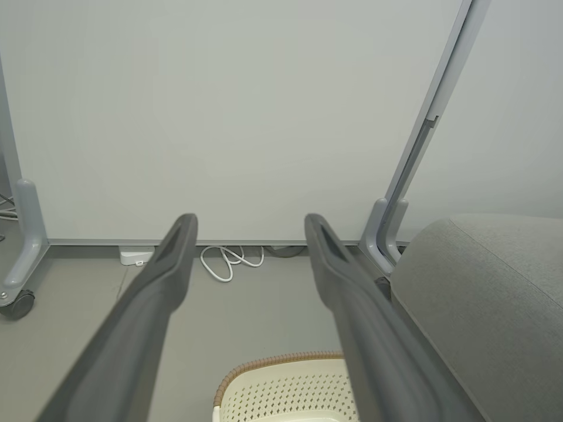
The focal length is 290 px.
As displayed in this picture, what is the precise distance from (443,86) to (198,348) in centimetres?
89.0

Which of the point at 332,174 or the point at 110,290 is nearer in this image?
the point at 110,290

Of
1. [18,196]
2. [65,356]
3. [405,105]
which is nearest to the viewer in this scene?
[65,356]

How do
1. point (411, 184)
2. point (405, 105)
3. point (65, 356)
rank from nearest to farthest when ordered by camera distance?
point (65, 356)
point (405, 105)
point (411, 184)

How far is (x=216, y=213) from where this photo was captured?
2.576 feet

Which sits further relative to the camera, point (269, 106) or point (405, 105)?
point (405, 105)

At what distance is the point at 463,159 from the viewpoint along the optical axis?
91.4cm

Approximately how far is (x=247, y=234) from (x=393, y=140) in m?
0.493

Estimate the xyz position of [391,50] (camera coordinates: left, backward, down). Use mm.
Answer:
(-263, -682, -383)

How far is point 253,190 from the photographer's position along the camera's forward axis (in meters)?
0.778

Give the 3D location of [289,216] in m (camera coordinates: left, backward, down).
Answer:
(-0.025, -0.859, 0.017)

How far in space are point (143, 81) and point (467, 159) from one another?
3.088ft

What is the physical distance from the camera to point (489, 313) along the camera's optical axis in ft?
1.630

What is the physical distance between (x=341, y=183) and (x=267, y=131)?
277mm

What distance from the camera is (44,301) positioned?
2.031ft

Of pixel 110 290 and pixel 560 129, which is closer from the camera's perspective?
pixel 110 290

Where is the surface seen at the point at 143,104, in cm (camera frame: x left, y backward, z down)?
(29.8, -59.5, -23.2)

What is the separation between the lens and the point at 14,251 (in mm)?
727

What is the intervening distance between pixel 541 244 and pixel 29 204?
107.9 cm

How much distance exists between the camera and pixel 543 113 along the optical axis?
893 mm

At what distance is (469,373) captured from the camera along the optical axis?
0.517 m

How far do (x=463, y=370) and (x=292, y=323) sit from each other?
35.9 centimetres

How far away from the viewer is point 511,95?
2.713 ft
